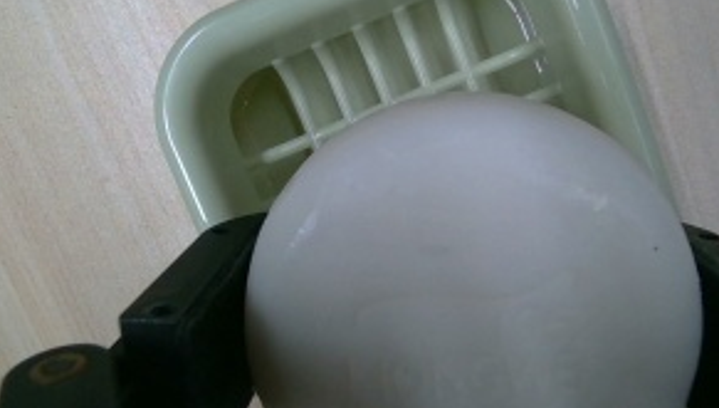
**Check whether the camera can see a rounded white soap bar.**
Yes.

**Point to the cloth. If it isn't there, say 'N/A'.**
N/A

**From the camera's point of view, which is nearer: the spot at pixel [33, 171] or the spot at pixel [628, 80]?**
The spot at pixel [628, 80].

